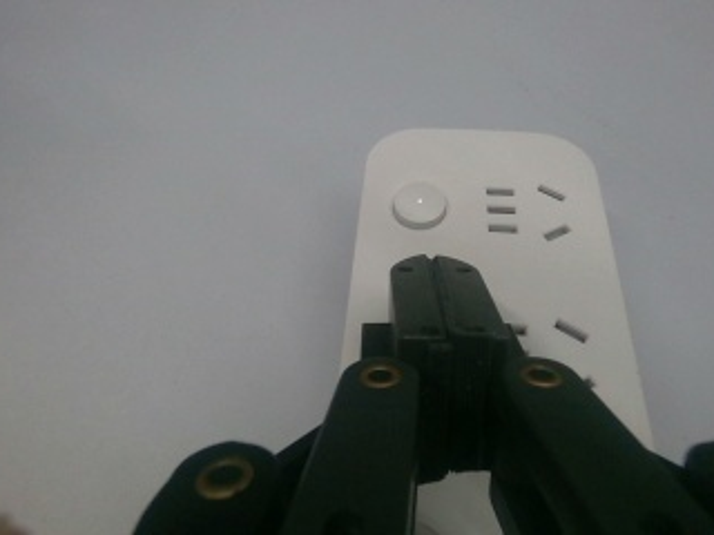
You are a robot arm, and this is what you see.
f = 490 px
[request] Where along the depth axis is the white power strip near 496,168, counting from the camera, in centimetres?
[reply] 14.4
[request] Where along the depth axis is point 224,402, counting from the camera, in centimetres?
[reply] 14.1
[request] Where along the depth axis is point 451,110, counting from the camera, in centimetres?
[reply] 20.4
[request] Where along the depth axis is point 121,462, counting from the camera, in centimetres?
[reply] 13.3
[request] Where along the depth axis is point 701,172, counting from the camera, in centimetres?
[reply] 18.0
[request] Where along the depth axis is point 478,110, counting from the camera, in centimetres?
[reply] 20.4
